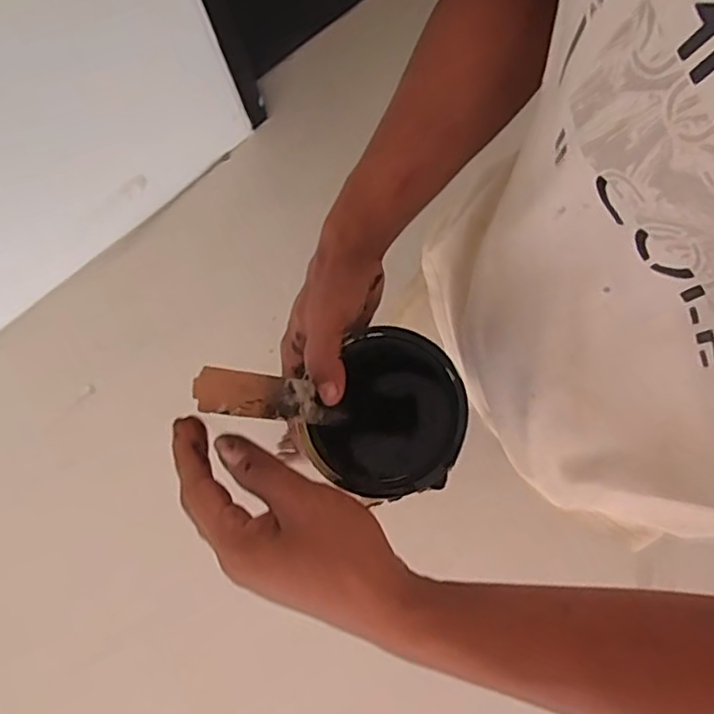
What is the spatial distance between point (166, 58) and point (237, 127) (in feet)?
0.799

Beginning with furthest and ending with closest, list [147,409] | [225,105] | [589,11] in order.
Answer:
[147,409] > [225,105] > [589,11]

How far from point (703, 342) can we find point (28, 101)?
4.071ft

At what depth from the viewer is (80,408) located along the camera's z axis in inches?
57.61

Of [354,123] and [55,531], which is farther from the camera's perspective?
[354,123]

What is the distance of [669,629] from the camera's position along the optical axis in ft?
1.030

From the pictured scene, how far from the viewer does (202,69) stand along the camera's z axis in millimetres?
1306

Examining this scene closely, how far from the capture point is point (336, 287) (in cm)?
41.3

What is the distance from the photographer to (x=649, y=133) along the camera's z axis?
240 mm

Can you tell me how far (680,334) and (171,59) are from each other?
123.8cm

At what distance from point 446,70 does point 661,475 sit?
286mm

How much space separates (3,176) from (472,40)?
1145 millimetres

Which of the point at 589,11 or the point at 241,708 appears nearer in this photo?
the point at 589,11

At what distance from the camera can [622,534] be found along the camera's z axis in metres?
0.572

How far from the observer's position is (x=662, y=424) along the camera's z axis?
0.340 meters

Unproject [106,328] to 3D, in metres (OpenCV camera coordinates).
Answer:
(-0.609, -0.068, 1.504)

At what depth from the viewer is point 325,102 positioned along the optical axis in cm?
158.6

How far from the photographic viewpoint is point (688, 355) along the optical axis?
0.985ft

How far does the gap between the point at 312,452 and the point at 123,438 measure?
1.254m

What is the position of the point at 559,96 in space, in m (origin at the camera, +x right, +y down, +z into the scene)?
(0.095, -0.122, 0.291)

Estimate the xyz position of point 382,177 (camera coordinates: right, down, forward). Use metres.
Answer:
(0.018, -0.123, 0.424)

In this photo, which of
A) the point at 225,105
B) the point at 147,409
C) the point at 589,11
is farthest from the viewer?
the point at 147,409

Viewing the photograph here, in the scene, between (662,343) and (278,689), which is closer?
(662,343)
